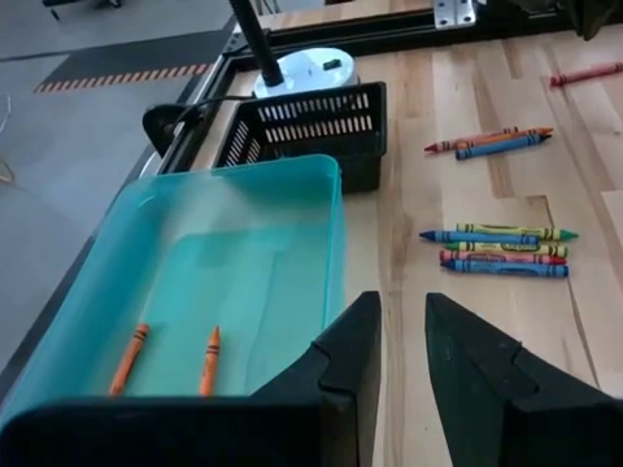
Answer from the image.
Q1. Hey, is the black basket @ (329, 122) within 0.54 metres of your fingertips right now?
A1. Yes

